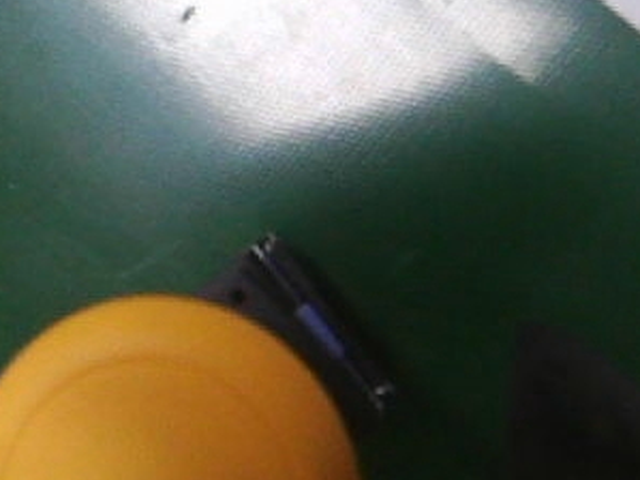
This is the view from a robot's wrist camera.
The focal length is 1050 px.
Operator: How much is the distance from the spot at (568, 153) to the spot at (514, 163)? Measure in metres. Just the number.
Robot: 0.008
Operator: Is the spot at (514, 352) out past 0.07 m from the camera? Write 1 for yes and 0 for no.
Robot: 1
Operator: I'm trying to tell which is farther from the camera, the spot at (219, 382) or the spot at (568, 153).
Robot: spot at (568, 153)
Operator: Ranking the spot at (347, 474) and the spot at (546, 54) by distance from the camera, which comes out farther?
Robot: spot at (546, 54)
Operator: Please report the distance between the lens and the spot at (514, 163). Measure in metres. Just the number.
Robot: 0.167
Operator: In this picture, how far from the camera is the spot at (311, 333)? Measure in metres. Just the number.
Robot: 0.169
